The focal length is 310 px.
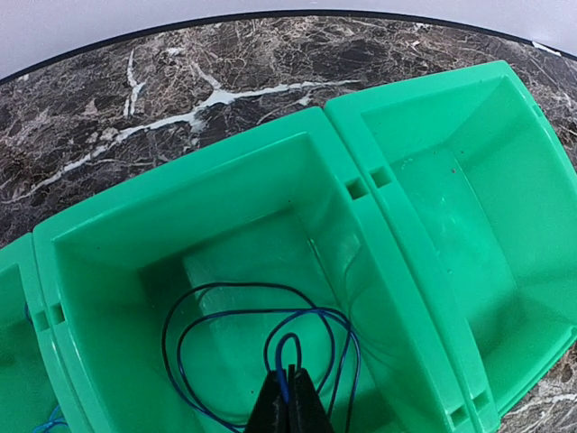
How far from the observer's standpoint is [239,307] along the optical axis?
162 millimetres

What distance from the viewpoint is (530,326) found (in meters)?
0.154

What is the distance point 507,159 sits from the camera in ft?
0.481

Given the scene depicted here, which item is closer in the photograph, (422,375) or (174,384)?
(422,375)

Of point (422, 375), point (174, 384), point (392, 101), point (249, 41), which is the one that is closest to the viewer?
point (422, 375)

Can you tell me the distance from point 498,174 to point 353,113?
4.73 inches

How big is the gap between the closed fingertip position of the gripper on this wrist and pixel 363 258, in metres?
0.049

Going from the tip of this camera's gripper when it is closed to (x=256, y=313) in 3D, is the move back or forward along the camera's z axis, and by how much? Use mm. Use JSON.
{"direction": "forward", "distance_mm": 69}

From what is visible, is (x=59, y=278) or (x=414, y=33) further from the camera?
(x=414, y=33)

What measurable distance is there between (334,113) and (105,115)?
0.178 metres

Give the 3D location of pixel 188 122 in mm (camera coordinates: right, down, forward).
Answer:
(-62, -64, 195)

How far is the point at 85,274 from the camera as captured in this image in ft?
0.345

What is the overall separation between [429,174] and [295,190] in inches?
3.87

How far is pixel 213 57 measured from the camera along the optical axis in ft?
0.693

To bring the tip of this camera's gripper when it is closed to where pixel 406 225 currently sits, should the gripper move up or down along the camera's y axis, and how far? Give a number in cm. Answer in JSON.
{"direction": "up", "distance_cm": 5.1}

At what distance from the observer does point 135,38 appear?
0.220m

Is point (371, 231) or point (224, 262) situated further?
point (224, 262)

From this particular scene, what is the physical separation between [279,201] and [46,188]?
0.172m

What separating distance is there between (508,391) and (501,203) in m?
0.113

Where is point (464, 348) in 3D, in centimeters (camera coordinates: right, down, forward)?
(6.2, 4.4, 8.5)

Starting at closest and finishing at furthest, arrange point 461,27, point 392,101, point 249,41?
point 392,101 → point 249,41 → point 461,27

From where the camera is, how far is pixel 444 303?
0.089m

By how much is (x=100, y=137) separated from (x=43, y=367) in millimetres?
165

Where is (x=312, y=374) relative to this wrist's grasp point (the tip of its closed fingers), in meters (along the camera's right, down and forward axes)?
(0.015, 0.031, 0.061)

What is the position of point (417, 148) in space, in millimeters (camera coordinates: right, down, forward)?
(88, -44, 182)

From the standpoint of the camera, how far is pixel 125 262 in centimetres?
14.2

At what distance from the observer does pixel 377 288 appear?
0.101m
